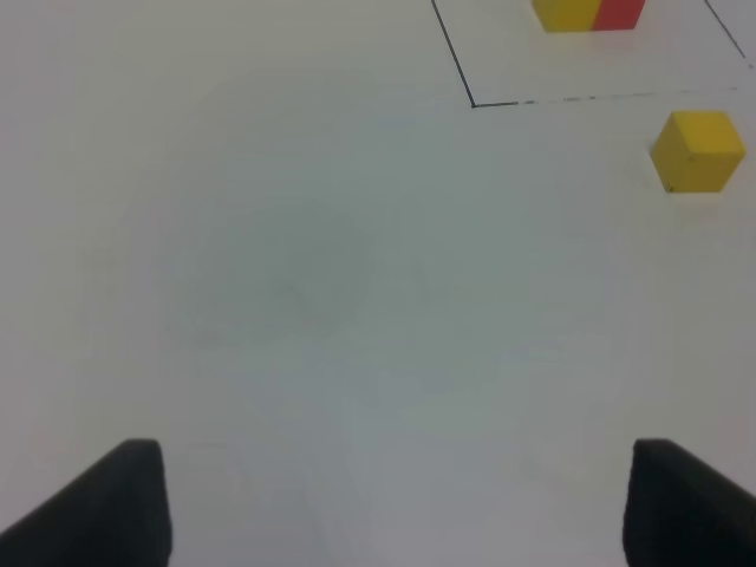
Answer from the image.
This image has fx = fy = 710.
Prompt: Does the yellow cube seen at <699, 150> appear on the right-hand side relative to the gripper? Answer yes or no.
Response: Yes.

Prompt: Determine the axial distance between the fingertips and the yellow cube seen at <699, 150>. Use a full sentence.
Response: The fingertips would come level with the yellow cube seen at <699, 150> after a forward move of 33.9 centimeters.

